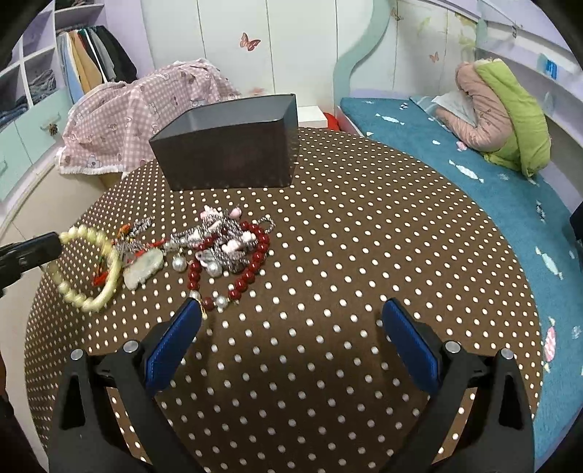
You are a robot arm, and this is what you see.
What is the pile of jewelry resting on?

The brown dotted tablecloth

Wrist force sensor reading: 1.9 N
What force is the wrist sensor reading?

1.9 N

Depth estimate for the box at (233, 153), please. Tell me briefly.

About 0.188 m from the camera.

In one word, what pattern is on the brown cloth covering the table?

Dots

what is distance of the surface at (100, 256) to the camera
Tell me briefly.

0.173 m from the camera.

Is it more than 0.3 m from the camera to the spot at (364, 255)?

no

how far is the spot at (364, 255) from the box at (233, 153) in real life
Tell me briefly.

Around 0.141 m.

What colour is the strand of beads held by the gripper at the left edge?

The strand is a pale cream or yellow colour.

